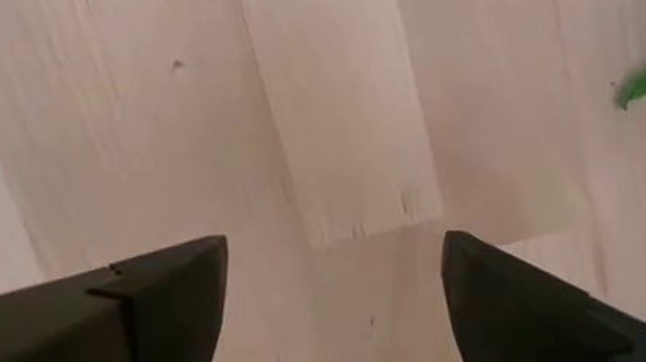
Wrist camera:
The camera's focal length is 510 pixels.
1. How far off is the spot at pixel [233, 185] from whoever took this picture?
Around 6.6 inches
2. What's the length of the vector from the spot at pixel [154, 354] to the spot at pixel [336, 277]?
Around 4.4 inches
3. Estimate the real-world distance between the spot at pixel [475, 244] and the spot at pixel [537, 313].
Around 1.0 inches
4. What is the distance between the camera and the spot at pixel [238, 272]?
Around 6.9 inches
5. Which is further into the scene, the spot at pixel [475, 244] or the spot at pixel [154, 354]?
The spot at pixel [475, 244]
